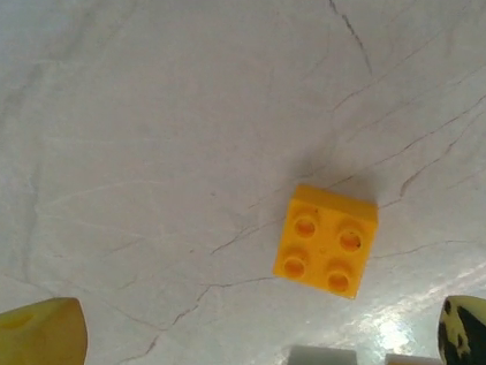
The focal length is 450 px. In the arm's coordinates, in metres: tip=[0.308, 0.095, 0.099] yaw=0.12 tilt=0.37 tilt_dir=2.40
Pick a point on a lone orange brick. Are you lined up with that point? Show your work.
Lone orange brick: pixel (325, 240)
Spot straight below the gripper: (307, 213)
Error right in the picture: about 0.006 m
Error up in the picture: about -0.009 m
Picture right, in the arm's axes = (cos(yaw), sin(yaw)) = (cos(0.12), sin(0.12)) = (0.993, 0.120)
Picture up, in the arm's axes = (-sin(yaw), cos(yaw)) = (-0.120, 0.993)
Move = error right * picture right + error up * picture up = 0.006 * (0.993, 0.120) + (-0.009) * (-0.120, 0.993) = (0.007, -0.008) m
Goal = tip + move = (0.308, 0.095) + (0.007, -0.008) = (0.315, 0.087) m
Distance to move = sqrt(0.007^2 + (-0.008)^2) = 0.011 m
Lined up (within 0.02 m)? 0.011 < 0.02, so yes
